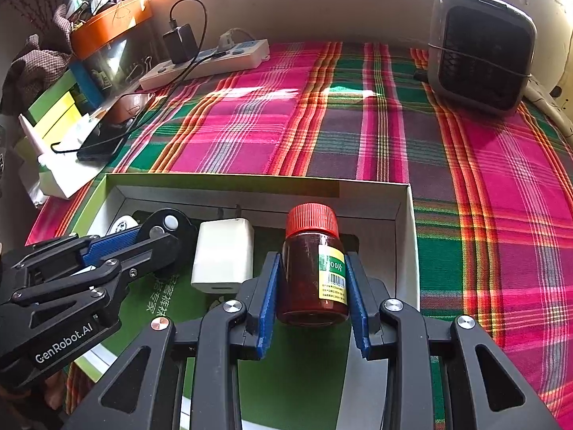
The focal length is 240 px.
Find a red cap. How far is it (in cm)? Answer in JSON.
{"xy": [310, 215], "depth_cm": 11.7}
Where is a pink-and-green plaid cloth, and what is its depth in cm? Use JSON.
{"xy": [512, 237], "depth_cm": 12.6}
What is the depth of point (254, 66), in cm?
31.4
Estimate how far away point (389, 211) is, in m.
0.14
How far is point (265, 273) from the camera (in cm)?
9.9
